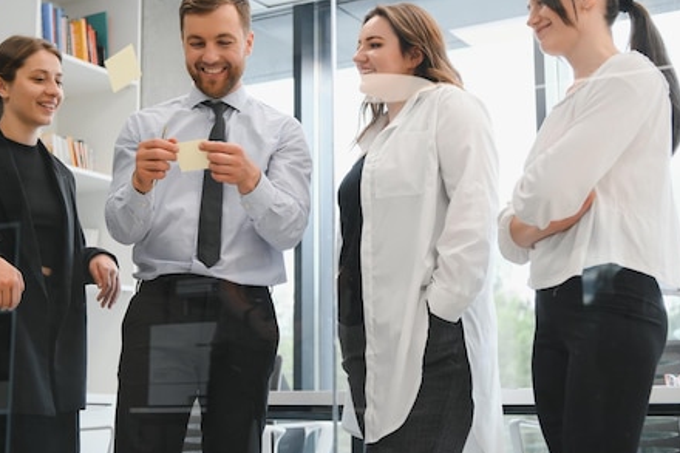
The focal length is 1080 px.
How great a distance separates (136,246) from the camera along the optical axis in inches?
97.8

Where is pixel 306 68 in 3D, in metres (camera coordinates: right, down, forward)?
(-0.08, -0.37, 2.56)

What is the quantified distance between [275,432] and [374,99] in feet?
2.52

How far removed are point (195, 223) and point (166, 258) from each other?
11cm

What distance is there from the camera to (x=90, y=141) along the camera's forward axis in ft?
8.77

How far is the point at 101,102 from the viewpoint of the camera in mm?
2729

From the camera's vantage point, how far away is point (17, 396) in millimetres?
2772

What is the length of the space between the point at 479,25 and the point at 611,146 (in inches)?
18.7

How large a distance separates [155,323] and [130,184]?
1.09 ft

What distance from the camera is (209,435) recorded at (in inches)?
94.1

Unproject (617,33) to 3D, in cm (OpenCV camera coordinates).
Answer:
(53, -37, 210)

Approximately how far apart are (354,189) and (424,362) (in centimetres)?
48

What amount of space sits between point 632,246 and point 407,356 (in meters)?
0.47

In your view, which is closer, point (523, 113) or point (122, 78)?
point (523, 113)

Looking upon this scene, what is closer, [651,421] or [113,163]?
[651,421]

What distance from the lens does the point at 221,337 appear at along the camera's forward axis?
2.43m

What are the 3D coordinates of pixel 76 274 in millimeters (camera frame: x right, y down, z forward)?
(-664, 121, 2709)

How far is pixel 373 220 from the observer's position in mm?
2243

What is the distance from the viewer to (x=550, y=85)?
2.15 m

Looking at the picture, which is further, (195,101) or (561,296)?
(195,101)

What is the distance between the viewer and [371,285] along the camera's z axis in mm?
2237
